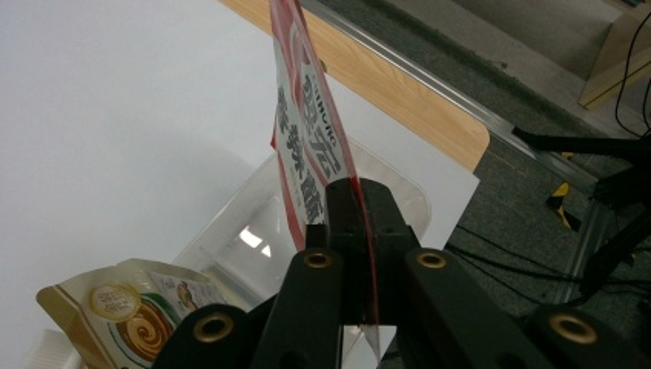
Determine whether the spot at 132,269 or the spot at 461,33 is closer to the camera.
The closer one is the spot at 132,269.
What's the as-the-crow-flies distance from the spot at 132,269 to the spot at 461,33, in millimeters?
It comes to 1484 millimetres.
How far away from the viewer does the spot at 125,237 sit, in millimeters?
I'd estimate 310 millimetres.
